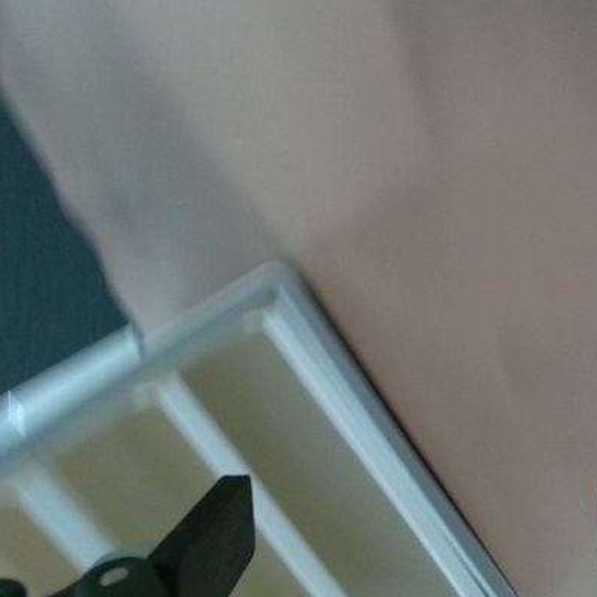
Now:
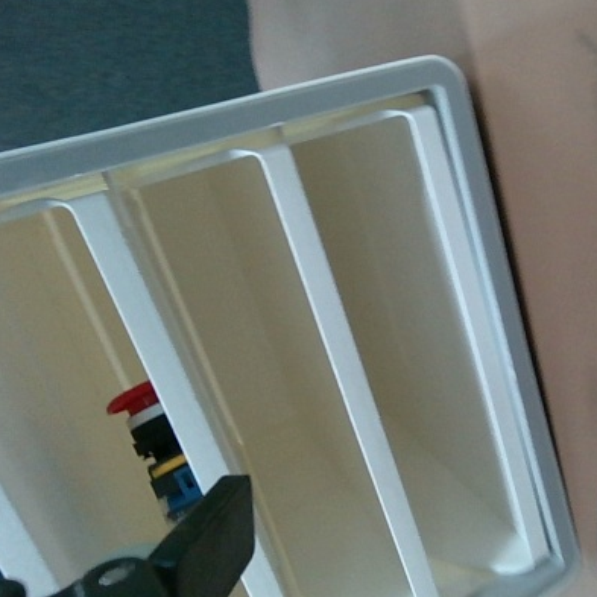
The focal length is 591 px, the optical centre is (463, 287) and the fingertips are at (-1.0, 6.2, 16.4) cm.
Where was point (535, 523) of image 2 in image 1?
out of view
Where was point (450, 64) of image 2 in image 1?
[282, 265]
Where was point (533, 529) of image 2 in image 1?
out of view
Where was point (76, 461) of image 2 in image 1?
out of view
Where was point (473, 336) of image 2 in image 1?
[371, 462]
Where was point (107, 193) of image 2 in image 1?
[40, 467]
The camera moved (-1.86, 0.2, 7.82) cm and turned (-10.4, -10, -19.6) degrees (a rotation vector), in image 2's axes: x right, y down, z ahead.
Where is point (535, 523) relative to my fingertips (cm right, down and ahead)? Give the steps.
In image 1: out of view, so can't triangulate
Depth: about 32.1 cm
Right of the camera = (x - centre x) * depth / focal length = (535 - 463) * 32.1 / 591 = 3.9 cm
Down from the camera = (y - centre y) * depth / focal length = (523 - 287) * 32.1 / 591 = 12.8 cm
Offset = (right, down, depth) - fingertips = (3.9, 12.8, 32.1) - (-1.0, 6.2, 16.4) = (4.9, 6.6, 15.7) cm
Between the fingers? no
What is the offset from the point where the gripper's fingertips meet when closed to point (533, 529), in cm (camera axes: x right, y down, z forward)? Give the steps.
In image 1: out of view, so can't triangulate
Depth: about 32.2 cm
Right of the camera = (x - centre x) * depth / focal length = (533 - 463) * 32.2 / 591 = 3.8 cm
Down from the camera = (y - centre y) * depth / focal length = (529 - 287) * 32.2 / 591 = 13.2 cm
Offset = (right, down, depth) - fingertips = (3.8, 13.2, 32.2) - (-1.0, 6.2, 16.4) = (4.8, 7.0, 15.8) cm
Between the fingers? no
